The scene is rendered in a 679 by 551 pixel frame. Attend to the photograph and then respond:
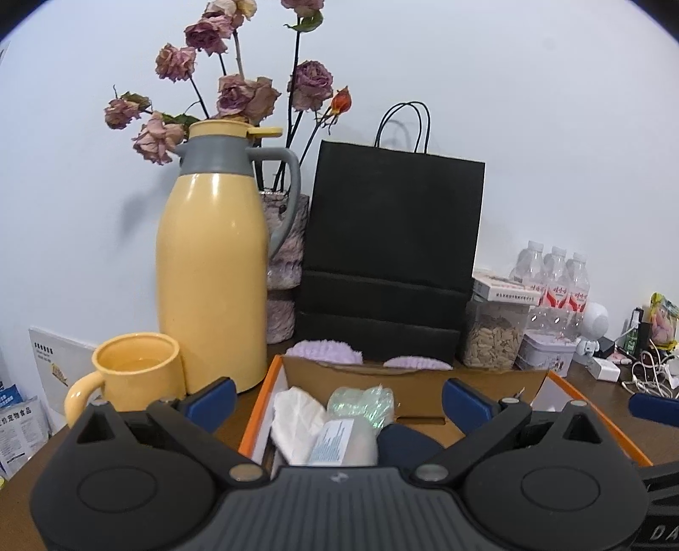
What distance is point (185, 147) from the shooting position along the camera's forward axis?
29.7 centimetres

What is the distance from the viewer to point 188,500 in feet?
0.15

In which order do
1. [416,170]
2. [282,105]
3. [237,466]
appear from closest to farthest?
[237,466] → [416,170] → [282,105]

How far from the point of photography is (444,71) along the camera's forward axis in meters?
0.46

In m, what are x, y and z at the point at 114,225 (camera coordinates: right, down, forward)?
(-0.516, -0.185, 0.569)

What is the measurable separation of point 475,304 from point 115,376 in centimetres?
47.6

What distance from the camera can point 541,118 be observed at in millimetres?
461

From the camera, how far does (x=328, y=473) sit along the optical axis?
0.196 ft

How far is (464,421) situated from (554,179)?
623mm

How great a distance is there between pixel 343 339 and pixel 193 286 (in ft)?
0.83

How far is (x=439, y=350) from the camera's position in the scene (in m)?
0.48

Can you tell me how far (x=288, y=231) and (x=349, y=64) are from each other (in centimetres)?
40.1

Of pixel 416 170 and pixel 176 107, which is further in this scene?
pixel 176 107

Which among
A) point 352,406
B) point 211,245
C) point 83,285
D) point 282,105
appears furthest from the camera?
point 83,285

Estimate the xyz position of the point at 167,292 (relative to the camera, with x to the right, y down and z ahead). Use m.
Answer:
(-0.186, -0.015, 0.305)

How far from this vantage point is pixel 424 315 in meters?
0.47

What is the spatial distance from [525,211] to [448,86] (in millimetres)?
286

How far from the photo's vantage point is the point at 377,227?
447 millimetres

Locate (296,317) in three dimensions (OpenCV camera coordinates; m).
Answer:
(-0.067, 0.017, 0.489)

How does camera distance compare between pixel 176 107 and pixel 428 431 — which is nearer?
pixel 428 431

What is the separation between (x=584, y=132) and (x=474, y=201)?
0.41 metres

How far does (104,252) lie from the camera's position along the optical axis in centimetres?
58.7

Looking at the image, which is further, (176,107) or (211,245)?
(176,107)
